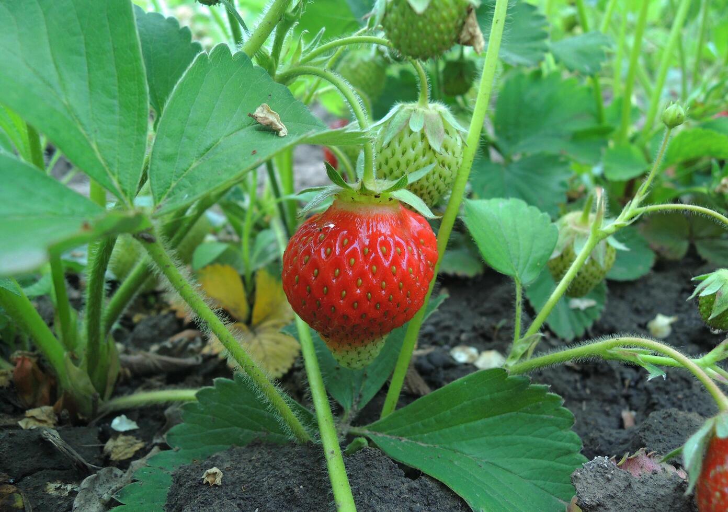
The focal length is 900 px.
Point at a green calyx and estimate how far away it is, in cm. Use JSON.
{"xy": [368, 192], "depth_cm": 18.8}
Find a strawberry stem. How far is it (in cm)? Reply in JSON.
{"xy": [223, 334], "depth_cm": 18.0}
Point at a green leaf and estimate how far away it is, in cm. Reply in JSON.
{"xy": [219, 129], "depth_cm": 17.5}
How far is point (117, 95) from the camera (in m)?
0.168
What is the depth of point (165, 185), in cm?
16.9
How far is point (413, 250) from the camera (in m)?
0.189
